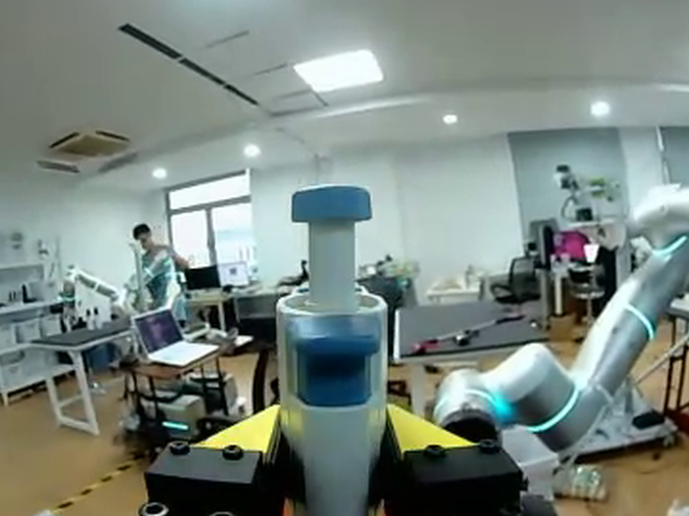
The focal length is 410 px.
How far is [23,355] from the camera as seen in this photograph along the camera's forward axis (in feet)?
10.934

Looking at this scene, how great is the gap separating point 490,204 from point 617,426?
11.954ft

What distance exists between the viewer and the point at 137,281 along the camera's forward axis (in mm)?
2964

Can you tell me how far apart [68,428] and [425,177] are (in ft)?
15.969

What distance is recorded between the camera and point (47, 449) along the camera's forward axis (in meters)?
2.156

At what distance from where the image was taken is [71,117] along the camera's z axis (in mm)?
2787

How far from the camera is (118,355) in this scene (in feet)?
13.952

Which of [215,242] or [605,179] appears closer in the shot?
[605,179]

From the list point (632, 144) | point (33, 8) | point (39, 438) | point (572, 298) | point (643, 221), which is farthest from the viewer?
point (632, 144)

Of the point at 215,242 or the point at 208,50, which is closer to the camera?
the point at 208,50

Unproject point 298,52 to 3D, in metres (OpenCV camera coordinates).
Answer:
(-0.318, -1.458, 2.622)

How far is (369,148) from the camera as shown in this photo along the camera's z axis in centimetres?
529.6

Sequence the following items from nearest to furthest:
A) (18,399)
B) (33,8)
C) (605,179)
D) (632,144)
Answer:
(33,8) < (605,179) < (18,399) < (632,144)

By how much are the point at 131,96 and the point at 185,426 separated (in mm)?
2519

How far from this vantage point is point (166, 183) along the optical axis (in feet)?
18.847

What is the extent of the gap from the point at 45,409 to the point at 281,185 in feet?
13.712

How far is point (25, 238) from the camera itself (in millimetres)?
3714

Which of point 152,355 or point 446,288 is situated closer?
point 152,355

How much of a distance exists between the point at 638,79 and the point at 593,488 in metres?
3.808

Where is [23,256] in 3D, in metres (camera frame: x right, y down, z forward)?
(-3.702, -0.023, 3.655)

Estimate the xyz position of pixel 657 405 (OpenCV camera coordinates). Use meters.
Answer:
(2.113, 0.988, 2.010)

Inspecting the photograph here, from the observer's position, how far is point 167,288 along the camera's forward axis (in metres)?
3.170

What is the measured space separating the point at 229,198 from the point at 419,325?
4.352 m
